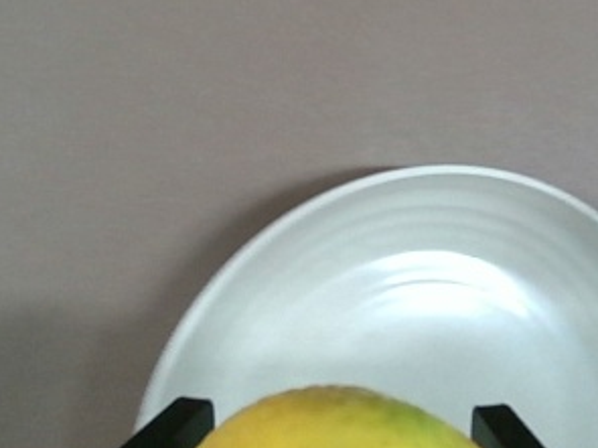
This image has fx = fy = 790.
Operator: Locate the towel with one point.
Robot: Not in view
Operator: What's the distance to the beige plate @ (x=438, y=299) from the camera position, in cm? Roughly is fine.
Robot: 27 cm
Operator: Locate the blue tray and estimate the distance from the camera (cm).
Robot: No blue tray in this image
